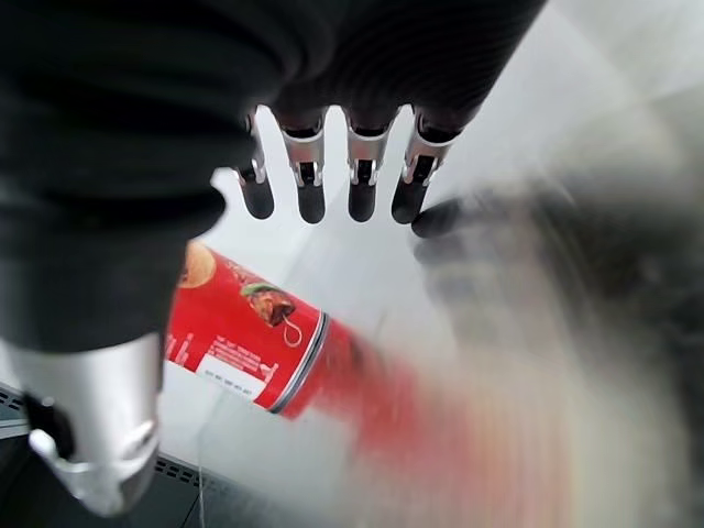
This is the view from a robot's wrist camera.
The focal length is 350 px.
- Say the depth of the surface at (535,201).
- Approx. 0.130 meters.
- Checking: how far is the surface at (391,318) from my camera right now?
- Approx. 0.176 meters.
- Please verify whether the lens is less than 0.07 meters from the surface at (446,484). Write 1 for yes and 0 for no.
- 0
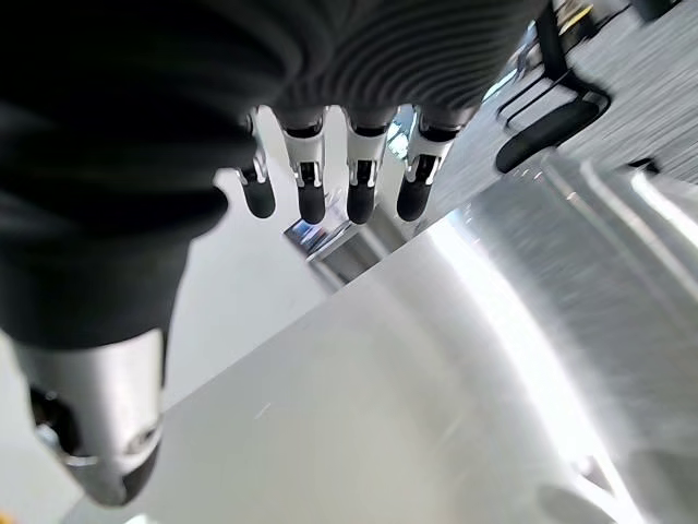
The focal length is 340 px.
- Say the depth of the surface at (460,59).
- Approx. 0.071 meters.
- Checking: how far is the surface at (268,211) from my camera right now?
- Approx. 0.205 meters.
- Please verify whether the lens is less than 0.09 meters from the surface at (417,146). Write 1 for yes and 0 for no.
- 0
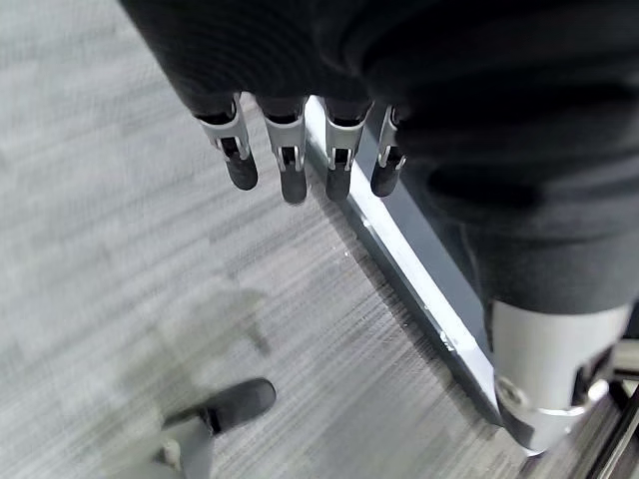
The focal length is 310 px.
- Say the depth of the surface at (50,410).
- Approx. 0.453 meters.
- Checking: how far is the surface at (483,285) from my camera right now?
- Approx. 0.072 meters.
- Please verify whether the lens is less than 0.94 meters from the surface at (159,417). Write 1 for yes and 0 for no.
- 1
